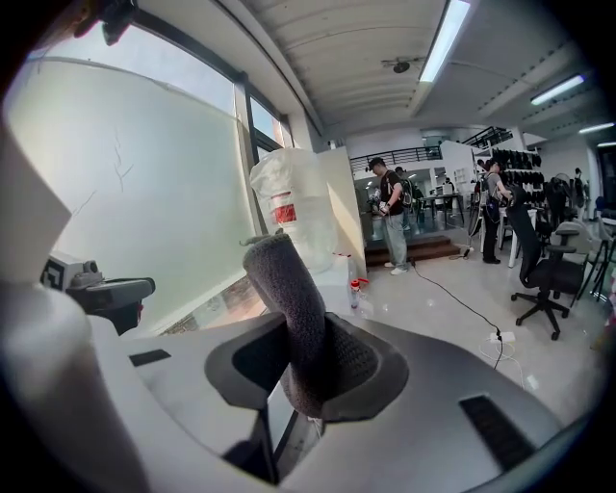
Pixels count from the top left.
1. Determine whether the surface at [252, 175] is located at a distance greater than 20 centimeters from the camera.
Yes
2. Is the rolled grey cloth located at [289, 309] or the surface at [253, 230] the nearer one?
the rolled grey cloth located at [289, 309]
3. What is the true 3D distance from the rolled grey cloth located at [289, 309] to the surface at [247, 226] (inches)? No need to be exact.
The distance is about 42 inches.
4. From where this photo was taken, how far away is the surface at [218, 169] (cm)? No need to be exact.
Approximately 80 centimeters.
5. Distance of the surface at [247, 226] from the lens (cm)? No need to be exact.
Looks like 104 centimeters.
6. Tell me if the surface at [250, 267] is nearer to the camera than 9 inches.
Yes
